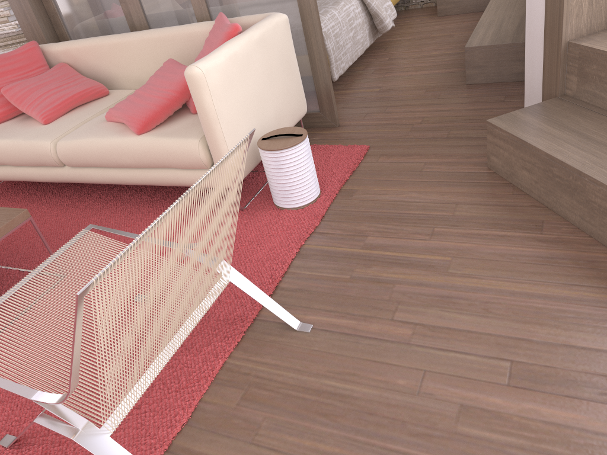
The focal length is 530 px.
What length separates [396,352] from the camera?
1.66 metres

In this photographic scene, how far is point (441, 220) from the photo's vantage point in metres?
2.20

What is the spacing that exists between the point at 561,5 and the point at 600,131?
577 millimetres

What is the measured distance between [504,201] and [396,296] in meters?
0.72

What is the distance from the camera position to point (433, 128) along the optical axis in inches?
116

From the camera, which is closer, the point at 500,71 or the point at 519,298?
the point at 519,298

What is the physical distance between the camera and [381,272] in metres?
2.00

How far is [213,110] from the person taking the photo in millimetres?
2264

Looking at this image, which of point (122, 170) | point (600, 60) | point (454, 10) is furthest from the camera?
point (454, 10)

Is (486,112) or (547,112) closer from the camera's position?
(547,112)

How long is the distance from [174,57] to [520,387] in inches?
103

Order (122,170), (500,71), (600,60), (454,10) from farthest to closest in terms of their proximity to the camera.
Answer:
(454,10) → (500,71) → (122,170) → (600,60)

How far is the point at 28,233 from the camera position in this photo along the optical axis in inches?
114

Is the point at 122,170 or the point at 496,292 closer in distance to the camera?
the point at 496,292

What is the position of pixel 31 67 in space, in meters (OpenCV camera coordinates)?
(-1.78, -1.04, 3.44)

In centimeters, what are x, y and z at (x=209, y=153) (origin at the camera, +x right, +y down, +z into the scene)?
(-43, -34, 242)

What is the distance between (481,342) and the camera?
1.62 metres

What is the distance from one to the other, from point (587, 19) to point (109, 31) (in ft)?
9.77

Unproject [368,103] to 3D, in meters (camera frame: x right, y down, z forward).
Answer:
(0.43, -0.82, 3.47)

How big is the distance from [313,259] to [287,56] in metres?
1.23

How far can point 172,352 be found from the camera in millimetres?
1549

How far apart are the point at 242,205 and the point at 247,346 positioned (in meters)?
0.98

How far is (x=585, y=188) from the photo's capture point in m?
1.86
